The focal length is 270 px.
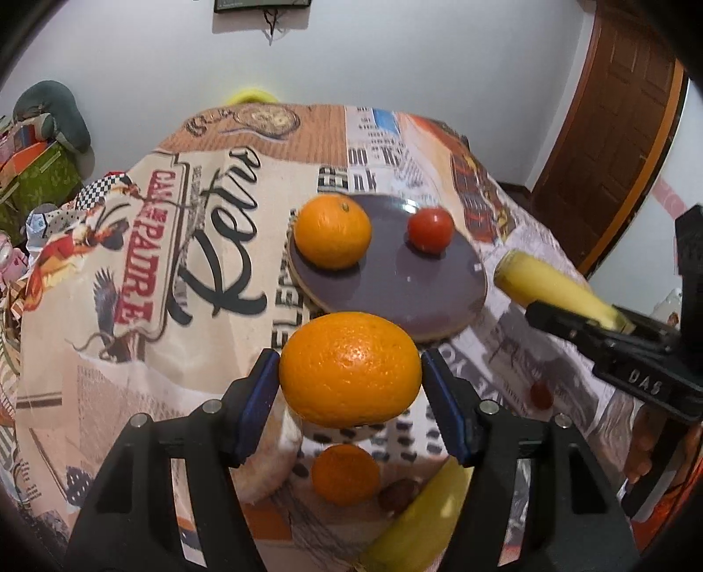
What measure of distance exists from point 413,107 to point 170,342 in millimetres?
1497

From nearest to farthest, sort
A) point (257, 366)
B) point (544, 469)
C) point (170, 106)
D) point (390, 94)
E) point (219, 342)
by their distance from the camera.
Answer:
point (544, 469)
point (257, 366)
point (219, 342)
point (170, 106)
point (390, 94)

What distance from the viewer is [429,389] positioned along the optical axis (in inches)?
3.88

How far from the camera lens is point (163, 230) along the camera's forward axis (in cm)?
23.3

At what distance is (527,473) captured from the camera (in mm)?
132

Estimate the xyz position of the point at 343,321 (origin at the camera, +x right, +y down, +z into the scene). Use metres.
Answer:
(-0.004, 0.015, 0.109)

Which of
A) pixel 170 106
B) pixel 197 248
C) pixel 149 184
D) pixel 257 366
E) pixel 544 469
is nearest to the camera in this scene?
pixel 544 469

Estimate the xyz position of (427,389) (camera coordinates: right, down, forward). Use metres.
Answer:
(0.031, 0.043, 0.102)

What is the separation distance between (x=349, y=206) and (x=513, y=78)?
5.909 ft

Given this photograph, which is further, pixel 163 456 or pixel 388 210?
pixel 388 210

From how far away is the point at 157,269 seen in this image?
8.14 inches

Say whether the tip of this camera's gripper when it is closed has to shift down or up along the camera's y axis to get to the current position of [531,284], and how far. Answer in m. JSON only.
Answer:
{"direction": "up", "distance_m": 0.034}

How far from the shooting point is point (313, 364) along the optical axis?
3.78 inches

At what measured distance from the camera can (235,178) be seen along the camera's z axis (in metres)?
0.295

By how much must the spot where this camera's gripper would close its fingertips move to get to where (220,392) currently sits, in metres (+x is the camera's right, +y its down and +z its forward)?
(-0.090, 0.040, 0.029)

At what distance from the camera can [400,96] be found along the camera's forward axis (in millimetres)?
1133

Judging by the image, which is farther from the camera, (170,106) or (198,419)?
(170,106)

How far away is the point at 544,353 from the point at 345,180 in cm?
33.0

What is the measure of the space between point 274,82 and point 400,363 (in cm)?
129.1

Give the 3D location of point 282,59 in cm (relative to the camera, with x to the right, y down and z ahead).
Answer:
(-30.4, -97.0, 84.7)

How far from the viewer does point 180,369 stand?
6.30 inches

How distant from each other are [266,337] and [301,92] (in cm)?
123.5

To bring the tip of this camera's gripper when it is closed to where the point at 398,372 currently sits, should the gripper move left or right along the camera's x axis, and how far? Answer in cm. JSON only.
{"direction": "right", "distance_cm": 1.8}

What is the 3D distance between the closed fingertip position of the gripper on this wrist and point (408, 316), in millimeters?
102

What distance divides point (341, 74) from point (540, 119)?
1.521 m

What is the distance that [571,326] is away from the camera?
0.115 m

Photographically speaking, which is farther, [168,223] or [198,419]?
[168,223]
